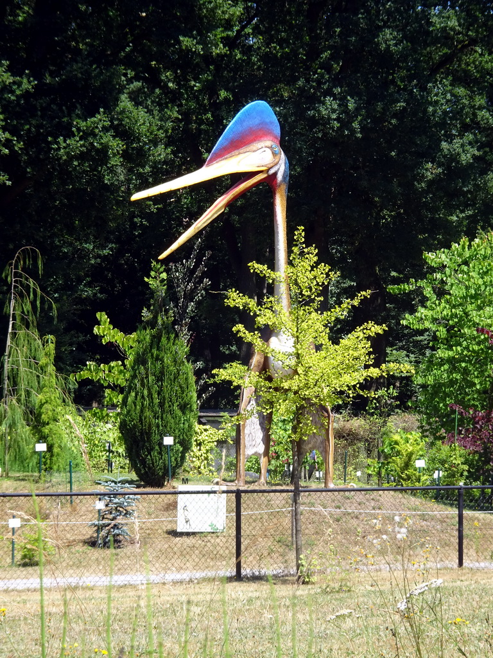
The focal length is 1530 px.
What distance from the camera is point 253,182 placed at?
25.6 metres

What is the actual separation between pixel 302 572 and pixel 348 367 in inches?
104

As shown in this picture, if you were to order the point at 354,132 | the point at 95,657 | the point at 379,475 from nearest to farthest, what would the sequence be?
the point at 95,657 → the point at 379,475 → the point at 354,132

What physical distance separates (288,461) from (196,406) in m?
3.60

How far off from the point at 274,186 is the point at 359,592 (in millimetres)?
12111

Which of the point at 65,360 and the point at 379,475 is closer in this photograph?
the point at 379,475

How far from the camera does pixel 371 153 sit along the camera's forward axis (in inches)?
1660

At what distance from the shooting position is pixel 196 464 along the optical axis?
31.7m

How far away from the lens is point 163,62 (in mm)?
42625

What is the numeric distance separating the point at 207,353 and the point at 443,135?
22109 mm

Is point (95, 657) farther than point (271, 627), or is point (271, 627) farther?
point (271, 627)

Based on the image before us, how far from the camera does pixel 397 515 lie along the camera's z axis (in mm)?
20297

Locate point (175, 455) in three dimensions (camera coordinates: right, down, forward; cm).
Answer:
(-120, 214, 2584)

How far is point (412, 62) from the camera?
42.5 meters

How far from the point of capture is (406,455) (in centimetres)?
2848

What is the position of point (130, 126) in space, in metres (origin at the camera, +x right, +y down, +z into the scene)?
(-2.90, -5.05, 38.16)

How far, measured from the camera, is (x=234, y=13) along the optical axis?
43.7 m

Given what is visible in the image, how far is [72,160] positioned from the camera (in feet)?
117

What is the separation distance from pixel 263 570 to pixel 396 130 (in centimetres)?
2531

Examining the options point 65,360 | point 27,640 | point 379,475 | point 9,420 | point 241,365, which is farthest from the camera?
point 65,360

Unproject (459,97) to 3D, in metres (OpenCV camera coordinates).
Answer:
(5.99, -6.49, 42.78)

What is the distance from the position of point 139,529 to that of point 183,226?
3328cm
